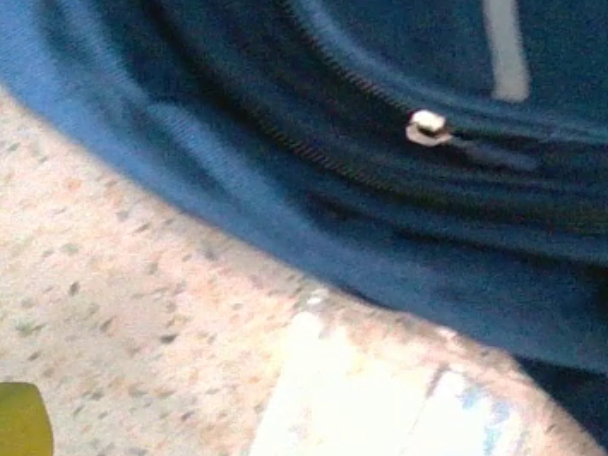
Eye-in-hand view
- Going by depth from the camera, is the surface at <427, 35> the nearer one relative to the surface at <216, 362>? Write 1 for yes and 0 for no.
- 1
- From where this photo was taken, how far away is the surface at <422, 162>? In inches, please.
- about 6.4 inches
- How far off is the surface at <475, 275> from whoever took this picture? In inches, please.
- about 6.6 inches
- Could you estimate how far the surface at <391, 103> is from the camera? In inches, please.
- about 6.4 inches
